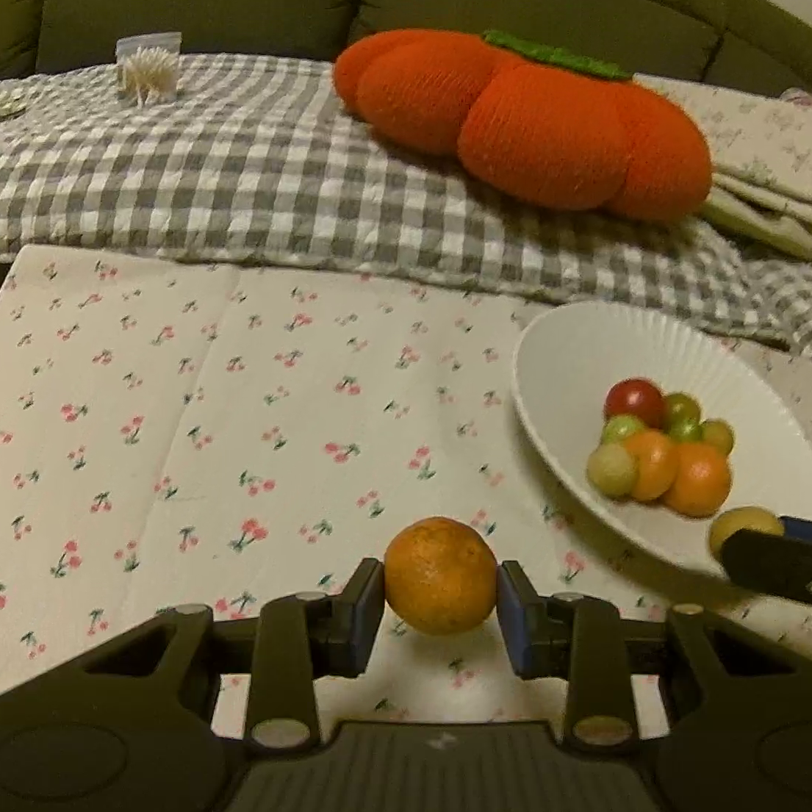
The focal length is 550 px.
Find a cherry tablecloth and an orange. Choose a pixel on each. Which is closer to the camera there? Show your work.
Cherry tablecloth: pixel (156, 428), depth ≈ 25.8 cm
Orange: pixel (440, 575), depth ≈ 14.6 cm
Comparison: 14.6 < 25.8
Closer: orange
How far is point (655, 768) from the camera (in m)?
0.052
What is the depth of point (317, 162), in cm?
36.6
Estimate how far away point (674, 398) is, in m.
0.321
